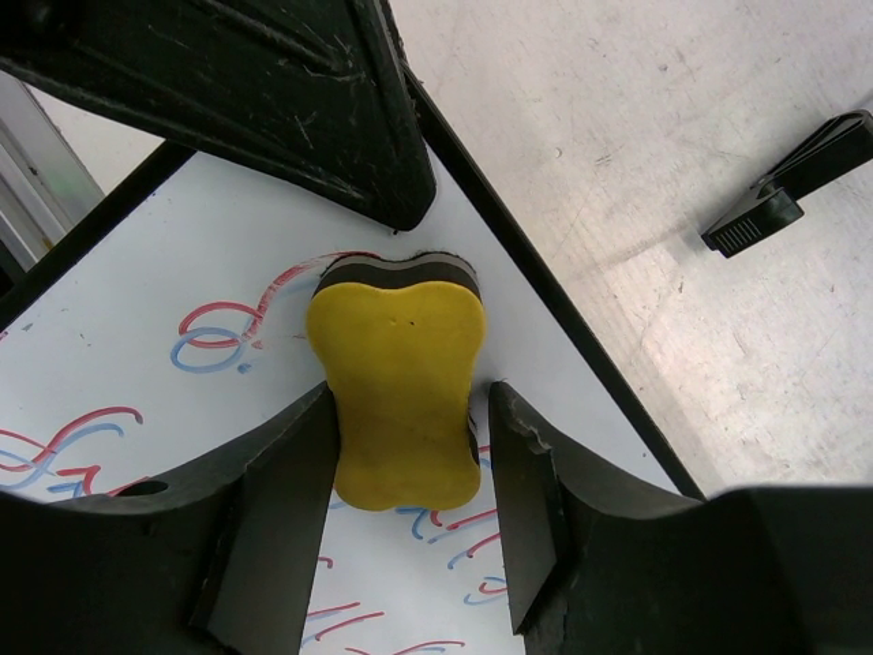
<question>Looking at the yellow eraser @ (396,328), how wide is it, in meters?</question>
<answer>That'd be about 0.036 meters.</answer>
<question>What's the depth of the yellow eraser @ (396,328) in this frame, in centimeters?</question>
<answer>Estimated at 12.8 centimeters.</answer>
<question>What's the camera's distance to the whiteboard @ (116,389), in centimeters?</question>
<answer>The camera is 14.9 centimeters from the whiteboard @ (116,389).</answer>
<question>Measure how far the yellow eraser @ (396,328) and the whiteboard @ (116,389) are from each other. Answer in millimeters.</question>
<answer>85 millimeters</answer>
